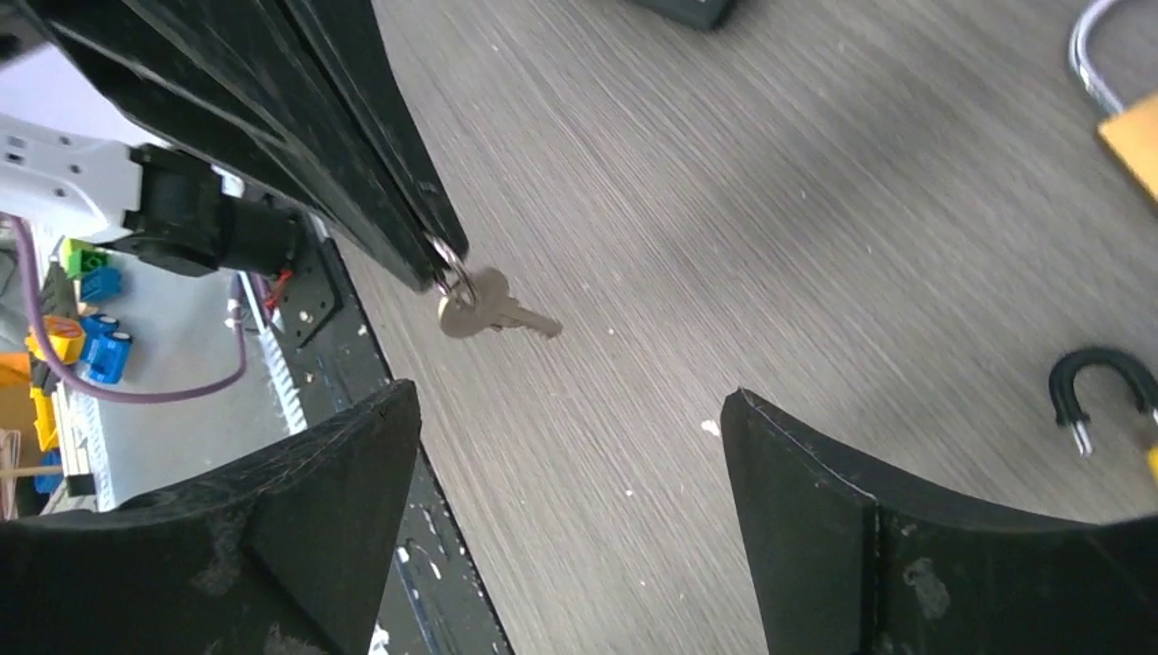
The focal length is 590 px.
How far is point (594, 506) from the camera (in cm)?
35.3
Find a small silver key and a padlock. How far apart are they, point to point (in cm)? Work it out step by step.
Small silver key: pixel (496, 313), depth ≈ 14.5 cm
Padlock: pixel (1127, 130), depth ≈ 22.8 cm
Difference in the image plane ≈ 24.4 cm
Depth difference = 22.8 - 14.5 = 8.3 cm
Straight-line distance = sqrt(difference in the image plane^2 + depth difference^2) = sqrt(24.4^2 + 8.3^2) = 25.8 cm
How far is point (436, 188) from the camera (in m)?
0.119
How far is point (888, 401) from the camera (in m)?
0.276
